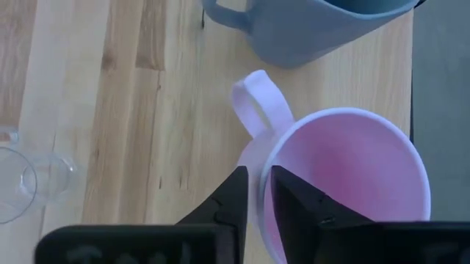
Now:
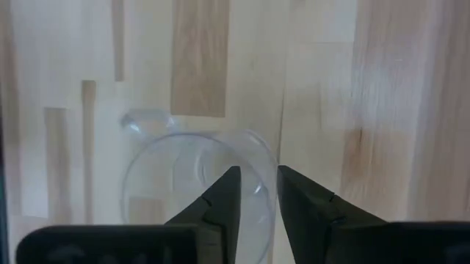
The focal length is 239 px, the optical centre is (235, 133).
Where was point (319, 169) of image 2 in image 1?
[74, 172]
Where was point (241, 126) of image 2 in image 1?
[27, 147]
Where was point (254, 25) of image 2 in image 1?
[41, 90]
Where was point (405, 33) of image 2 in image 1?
[121, 104]
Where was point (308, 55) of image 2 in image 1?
[72, 110]
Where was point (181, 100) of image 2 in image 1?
out of view
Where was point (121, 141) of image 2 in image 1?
out of view
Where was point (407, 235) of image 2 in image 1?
on the gripper
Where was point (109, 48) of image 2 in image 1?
out of view
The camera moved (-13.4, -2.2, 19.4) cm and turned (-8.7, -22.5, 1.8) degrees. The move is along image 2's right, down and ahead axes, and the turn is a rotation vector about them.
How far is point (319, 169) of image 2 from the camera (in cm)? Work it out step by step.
Match in image 1: (74, 172)
Lens distortion: small
With the camera's turn undone = (74, 172) rotated by (8.7, 22.5, -1.8) degrees = (188, 135)
Shift in x = 188 - 319 = -131 px
Pixels from centre = 188 - 235 = -47 px
Depth = (focal length * move right - pixels from centre * move ahead) / shift = (239 * (-13.4) - (-47) * 19.4) / (-131) = (-3202.6 - (-911.8)) / (-131) = -2290.8 / (-131) = 17.5 cm
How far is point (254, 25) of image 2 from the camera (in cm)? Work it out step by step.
Match in image 1: (41, 90)
Lens distortion: small
With the camera's turn undone = (41, 90) rotated by (8.7, 22.5, -1.8) degrees = (159, 67)
Shift in x = 159 - 254 = -95 px
Pixels from centre = 159 - 235 = -76 px
Depth = (focal length * move right - pixels from centre * move ahead) / shift = (239 * (-13.4) - (-76) * 19.4) / (-95) = (-3202.6 - (-1474.4)) / (-95) = -1728.2 / (-95) = 18.2 cm
